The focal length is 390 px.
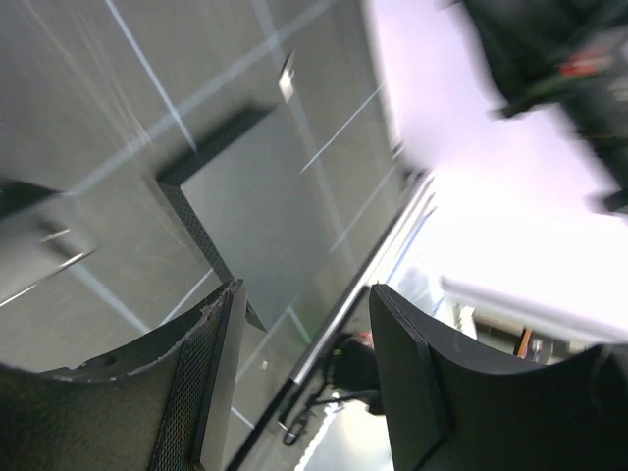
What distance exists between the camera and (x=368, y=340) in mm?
497

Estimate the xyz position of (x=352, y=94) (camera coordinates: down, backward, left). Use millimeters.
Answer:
(-147, -394, -39)

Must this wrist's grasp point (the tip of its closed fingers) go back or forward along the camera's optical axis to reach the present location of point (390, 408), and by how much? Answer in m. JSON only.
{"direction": "back", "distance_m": 0.036}

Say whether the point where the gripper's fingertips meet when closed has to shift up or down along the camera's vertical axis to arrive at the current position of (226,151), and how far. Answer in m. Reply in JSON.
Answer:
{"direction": "up", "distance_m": 0.075}

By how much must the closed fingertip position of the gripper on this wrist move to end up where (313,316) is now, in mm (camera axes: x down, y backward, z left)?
(70, -283, -2)

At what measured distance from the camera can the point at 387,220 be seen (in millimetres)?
526

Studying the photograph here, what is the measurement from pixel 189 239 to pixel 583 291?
23.97 inches

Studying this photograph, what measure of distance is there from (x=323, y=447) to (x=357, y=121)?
42.2 centimetres

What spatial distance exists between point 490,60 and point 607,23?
0.219ft

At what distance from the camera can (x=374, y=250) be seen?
1.694 feet

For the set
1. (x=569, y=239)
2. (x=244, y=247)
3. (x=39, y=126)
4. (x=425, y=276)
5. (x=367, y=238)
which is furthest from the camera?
(x=425, y=276)

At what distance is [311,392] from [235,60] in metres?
0.358

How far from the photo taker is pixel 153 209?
0.819 feet

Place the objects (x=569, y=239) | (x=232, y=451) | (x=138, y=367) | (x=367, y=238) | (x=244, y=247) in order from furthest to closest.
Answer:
(x=569, y=239)
(x=367, y=238)
(x=232, y=451)
(x=244, y=247)
(x=138, y=367)

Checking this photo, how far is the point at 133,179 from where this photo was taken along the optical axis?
23.5 centimetres

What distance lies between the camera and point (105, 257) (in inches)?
9.12

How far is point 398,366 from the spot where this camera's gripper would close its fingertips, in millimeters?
57

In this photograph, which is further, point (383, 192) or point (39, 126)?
point (383, 192)

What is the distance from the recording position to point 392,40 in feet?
1.418

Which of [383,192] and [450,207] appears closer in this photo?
[383,192]

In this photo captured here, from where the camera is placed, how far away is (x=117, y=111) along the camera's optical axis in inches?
8.58

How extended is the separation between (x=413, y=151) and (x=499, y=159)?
0.121 meters

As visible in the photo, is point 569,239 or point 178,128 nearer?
point 178,128

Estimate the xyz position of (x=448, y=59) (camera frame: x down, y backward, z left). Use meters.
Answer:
(-0.207, -0.445, -0.156)

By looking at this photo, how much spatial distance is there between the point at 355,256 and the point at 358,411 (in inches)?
10.28

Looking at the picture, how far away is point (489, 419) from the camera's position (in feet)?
0.180

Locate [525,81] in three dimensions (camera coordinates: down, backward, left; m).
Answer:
(-0.105, -0.258, -0.143)
